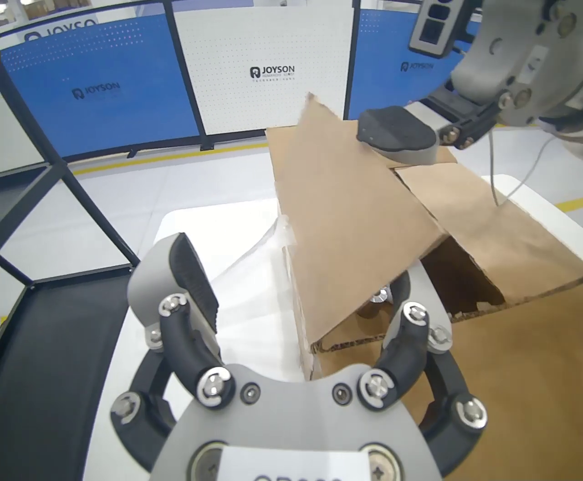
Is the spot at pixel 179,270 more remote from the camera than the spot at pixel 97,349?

no

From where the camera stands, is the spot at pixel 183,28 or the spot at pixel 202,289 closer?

The nearer one is the spot at pixel 202,289.

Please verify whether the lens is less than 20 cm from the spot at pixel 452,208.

no

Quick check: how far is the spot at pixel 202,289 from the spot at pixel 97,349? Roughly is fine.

About 65 cm, straight-line.

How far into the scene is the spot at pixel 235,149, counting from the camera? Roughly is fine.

It's 218 cm away.

